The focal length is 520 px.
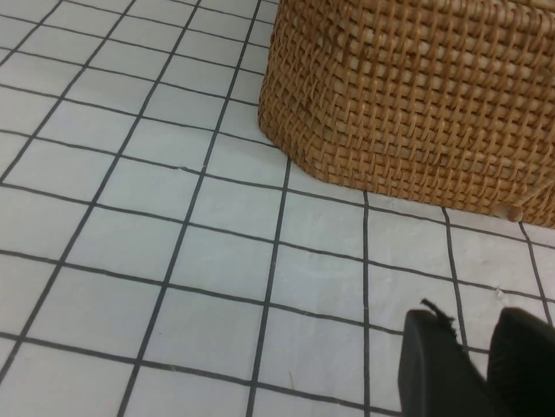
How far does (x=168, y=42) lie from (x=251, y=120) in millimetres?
98

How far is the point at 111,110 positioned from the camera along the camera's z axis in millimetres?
310

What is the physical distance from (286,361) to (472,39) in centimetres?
16.5

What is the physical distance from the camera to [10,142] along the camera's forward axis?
27.6 centimetres

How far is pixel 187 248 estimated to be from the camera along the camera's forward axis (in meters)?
0.250

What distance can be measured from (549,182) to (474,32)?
95mm

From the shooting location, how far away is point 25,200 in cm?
25.2

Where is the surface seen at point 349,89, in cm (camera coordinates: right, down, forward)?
(3.6, -5.9, 26.2)

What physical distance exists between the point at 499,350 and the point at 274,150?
219 millimetres

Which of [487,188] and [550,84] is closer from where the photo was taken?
[550,84]

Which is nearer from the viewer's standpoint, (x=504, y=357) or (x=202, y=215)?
(x=504, y=357)

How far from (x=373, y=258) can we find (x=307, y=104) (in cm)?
8.9

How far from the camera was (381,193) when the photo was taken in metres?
0.301

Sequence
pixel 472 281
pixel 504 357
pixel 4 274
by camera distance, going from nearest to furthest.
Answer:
pixel 504 357 → pixel 4 274 → pixel 472 281

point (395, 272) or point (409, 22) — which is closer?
point (409, 22)

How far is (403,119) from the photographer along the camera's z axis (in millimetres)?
268

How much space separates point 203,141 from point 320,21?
9.7 centimetres

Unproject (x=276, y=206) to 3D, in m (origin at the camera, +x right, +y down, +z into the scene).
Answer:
(-0.001, -0.001, 0.281)

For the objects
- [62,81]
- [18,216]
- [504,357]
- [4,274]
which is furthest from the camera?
[62,81]

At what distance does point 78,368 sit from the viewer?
0.201m

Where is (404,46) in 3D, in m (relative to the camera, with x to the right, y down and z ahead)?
(0.058, -0.074, 0.243)

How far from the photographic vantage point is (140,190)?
27.0 centimetres

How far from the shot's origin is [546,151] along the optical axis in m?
0.275
